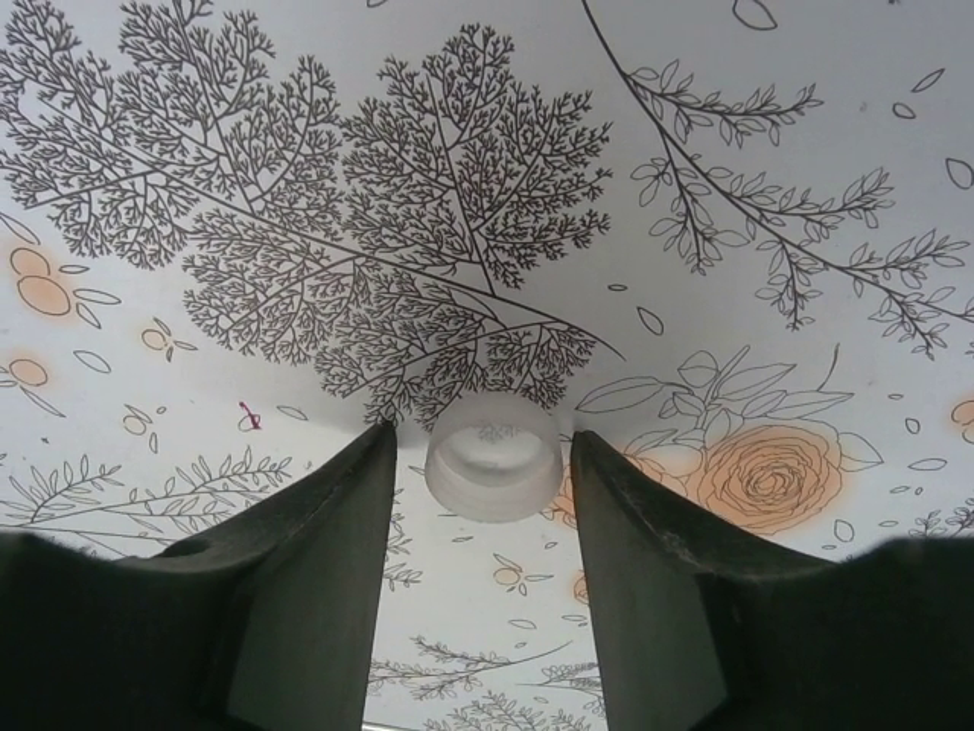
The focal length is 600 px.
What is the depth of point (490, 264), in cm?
12.6
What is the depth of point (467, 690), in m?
0.212
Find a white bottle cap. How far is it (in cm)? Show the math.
Location: (495, 448)
Edges: (426, 456), (560, 456)
Apparent span = 560 − 426 = 134 px
Actual span ≈ 3.3 cm
Depth = focal length × actual span / apparent span = 600 × 3.3 / 134 = 14.8 cm
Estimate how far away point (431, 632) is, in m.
0.195
